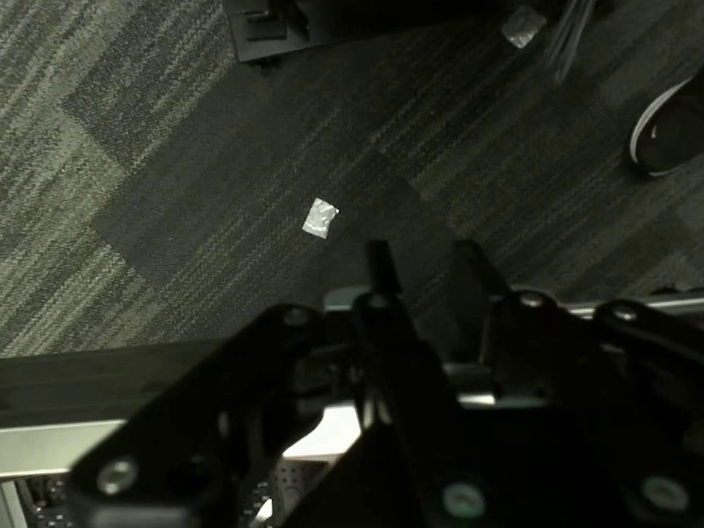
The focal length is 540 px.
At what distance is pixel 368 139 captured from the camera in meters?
1.043

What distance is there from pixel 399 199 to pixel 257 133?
0.311m

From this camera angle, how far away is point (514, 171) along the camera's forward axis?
101.6 cm

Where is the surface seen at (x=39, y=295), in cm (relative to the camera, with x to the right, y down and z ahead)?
(-69.3, 7.1, 118.3)

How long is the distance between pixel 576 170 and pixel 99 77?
95.1cm

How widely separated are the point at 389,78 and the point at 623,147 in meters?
0.445

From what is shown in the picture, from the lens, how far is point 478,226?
1.041m

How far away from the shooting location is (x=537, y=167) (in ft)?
3.312

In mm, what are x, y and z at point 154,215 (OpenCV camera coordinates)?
(-414, -101, 1121)

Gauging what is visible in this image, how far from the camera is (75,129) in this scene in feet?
3.645

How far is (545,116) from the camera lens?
99.4 cm

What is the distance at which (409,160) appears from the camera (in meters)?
1.040

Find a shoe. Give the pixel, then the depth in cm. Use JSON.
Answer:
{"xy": [685, 132], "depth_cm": 92.6}

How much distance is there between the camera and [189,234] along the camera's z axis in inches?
43.99

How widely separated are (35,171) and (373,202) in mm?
726
